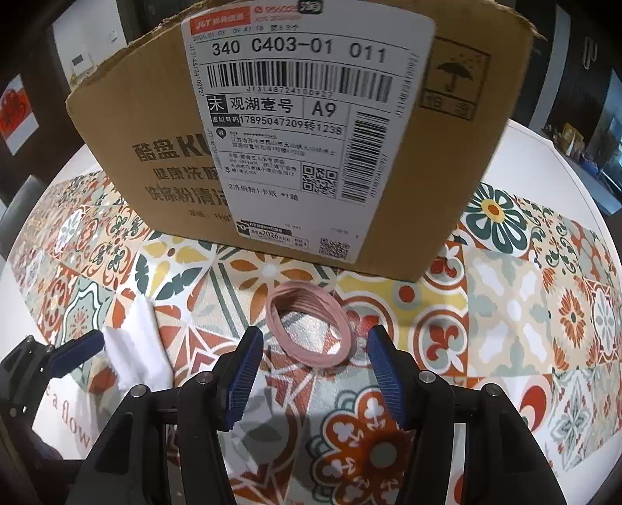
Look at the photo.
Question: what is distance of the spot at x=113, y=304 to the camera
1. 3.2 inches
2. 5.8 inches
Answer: 2. 5.8 inches

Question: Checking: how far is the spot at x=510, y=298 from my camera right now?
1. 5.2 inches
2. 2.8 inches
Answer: 1. 5.2 inches

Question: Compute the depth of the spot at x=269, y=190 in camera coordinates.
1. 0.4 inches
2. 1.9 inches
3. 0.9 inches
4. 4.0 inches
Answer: 4. 4.0 inches

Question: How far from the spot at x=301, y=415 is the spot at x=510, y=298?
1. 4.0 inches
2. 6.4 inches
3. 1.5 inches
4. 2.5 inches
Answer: 2. 6.4 inches

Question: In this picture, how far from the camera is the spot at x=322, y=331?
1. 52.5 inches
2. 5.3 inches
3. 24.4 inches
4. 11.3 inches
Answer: 2. 5.3 inches

